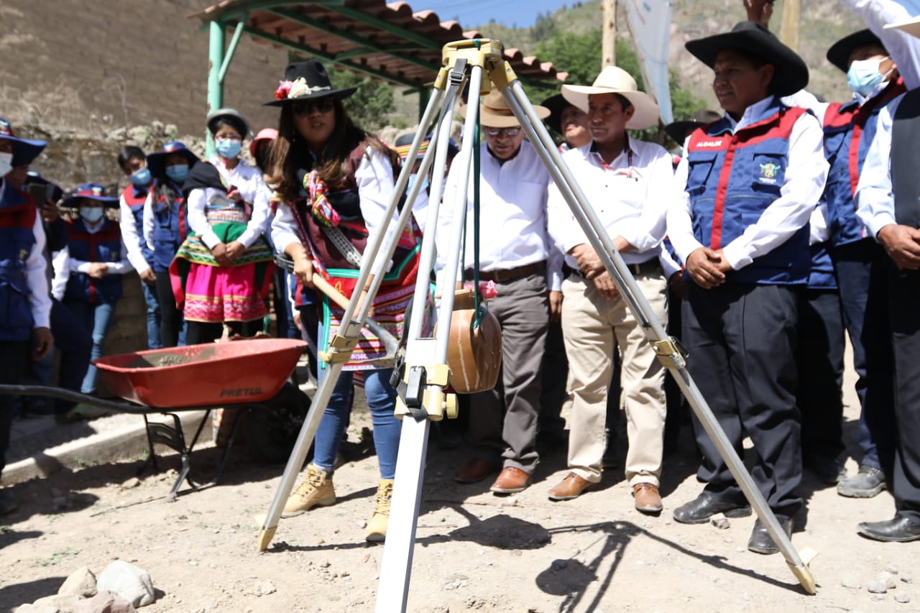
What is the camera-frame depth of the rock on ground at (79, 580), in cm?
280.1
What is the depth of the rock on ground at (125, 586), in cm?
281.8
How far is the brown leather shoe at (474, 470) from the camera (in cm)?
440.2
